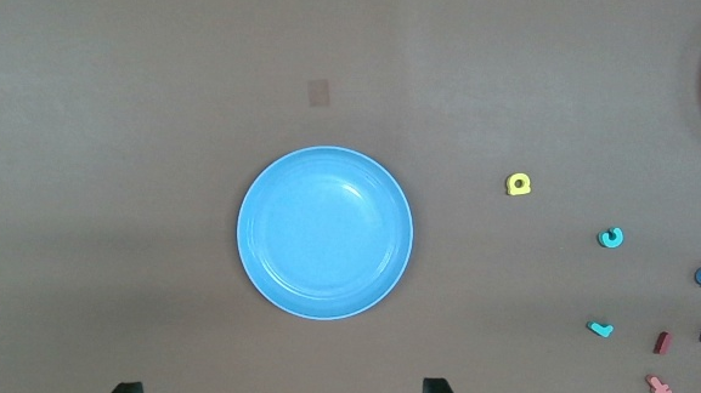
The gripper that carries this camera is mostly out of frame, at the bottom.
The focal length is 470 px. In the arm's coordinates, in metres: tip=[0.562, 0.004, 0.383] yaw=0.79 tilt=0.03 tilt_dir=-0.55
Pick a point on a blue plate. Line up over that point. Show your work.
Blue plate: at (326, 232)
Going straight down, the gripper lands at: (305, 228)
Gap right in the picture ≈ 0.024 m
Gap up in the picture ≈ -0.006 m
Picture right, in the arm's axes = (cos(yaw), sin(yaw)) = (cos(0.79), sin(0.79)) = (0.704, 0.710)
Picture up, in the arm's axes = (-sin(yaw), cos(yaw)) = (-0.710, 0.704)
Move = gap right × picture right + gap up × picture up = 0.024 × (0.704, 0.710) + (-0.006) × (-0.710, 0.704) = (0.021, 0.013) m
Goal = tip + move = (0.562, 0.004) + (0.021, 0.013) = (0.583, 0.017) m
Length of the move = √(0.021² + 0.013²) = 0.025 m
Lined up before the move (within 0.02 m)? 0.025 ≥ 0.02, so no
